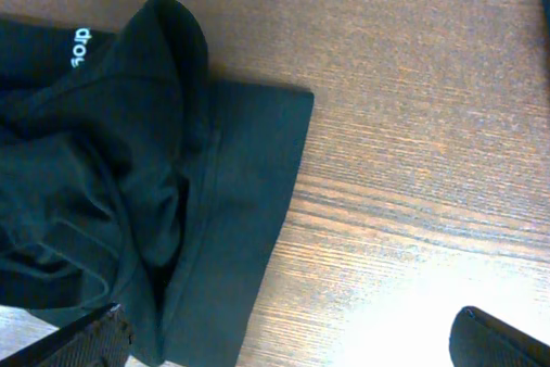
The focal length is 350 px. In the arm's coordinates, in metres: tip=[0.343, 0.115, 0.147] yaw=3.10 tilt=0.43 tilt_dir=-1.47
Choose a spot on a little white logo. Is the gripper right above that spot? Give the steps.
Little white logo: pixel (84, 37)
Going straight down, the gripper lands at: (305, 242)
Gap right in the image ≈ -0.154 m
Gap up in the image ≈ 0.144 m
Image right, in the arm's axes = (cos(yaw), sin(yaw)) = (cos(3.10), sin(3.10)) = (-0.999, 0.042)
Image up, in the arm's axes = (-sin(yaw), cos(yaw)) = (-0.042, -0.999)
Move = gap right · image right + gap up · image up = -0.154 · (-0.999, 0.042) + 0.144 · (-0.042, -0.999) = (0.148, -0.150) m
New position = tip + move = (0.343, 0.115) + (0.148, -0.150) = (0.491, -0.035) m
Distance to move = √(0.148² + (-0.150)²) = 0.211 m
Lined up (within 0.02 m)? 0.211 ≥ 0.02, so no
